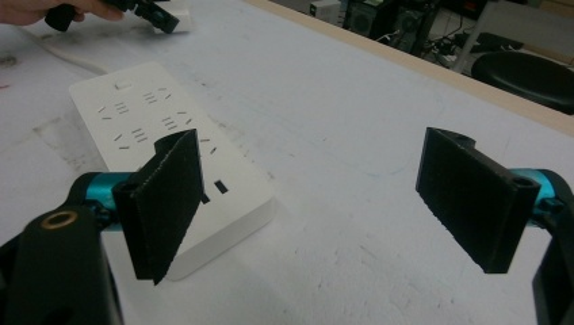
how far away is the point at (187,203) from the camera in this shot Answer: Close to 98 mm.
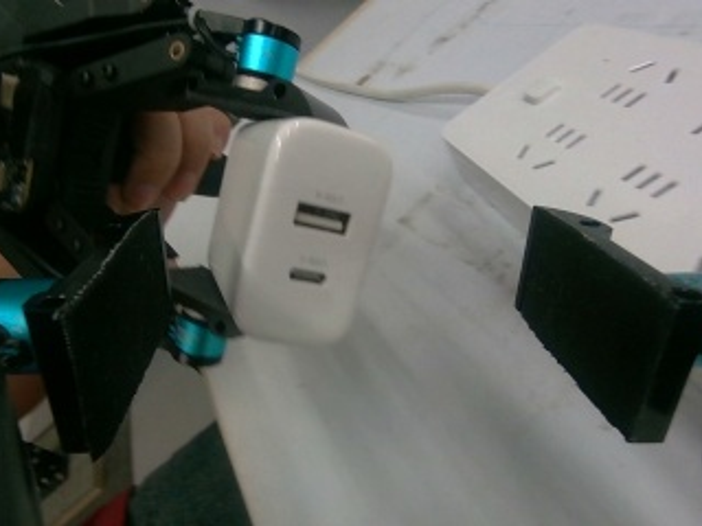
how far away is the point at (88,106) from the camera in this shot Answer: Close to 147 mm.
